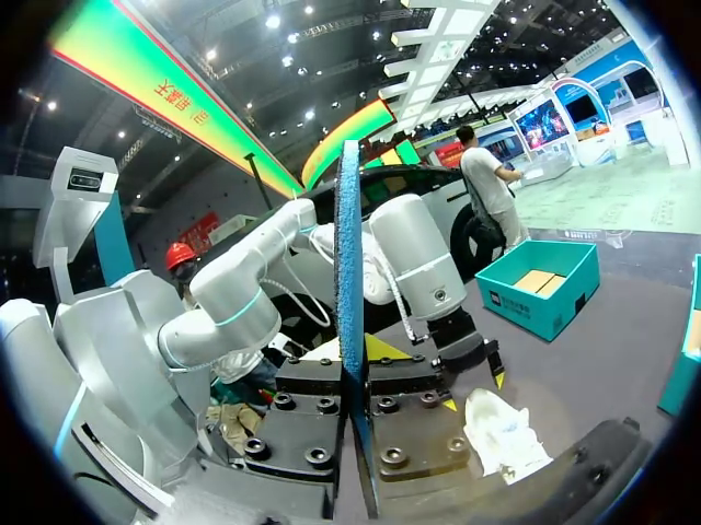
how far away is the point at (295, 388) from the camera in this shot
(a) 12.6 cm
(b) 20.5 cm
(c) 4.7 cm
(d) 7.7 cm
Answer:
d
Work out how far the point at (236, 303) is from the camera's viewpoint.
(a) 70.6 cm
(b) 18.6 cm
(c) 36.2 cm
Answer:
c
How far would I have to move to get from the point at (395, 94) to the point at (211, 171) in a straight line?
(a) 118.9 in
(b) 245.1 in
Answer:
b
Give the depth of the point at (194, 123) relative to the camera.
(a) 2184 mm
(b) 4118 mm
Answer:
b
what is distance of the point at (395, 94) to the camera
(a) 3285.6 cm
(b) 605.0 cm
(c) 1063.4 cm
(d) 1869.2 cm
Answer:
b
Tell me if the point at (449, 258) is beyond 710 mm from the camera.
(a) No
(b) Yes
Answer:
a
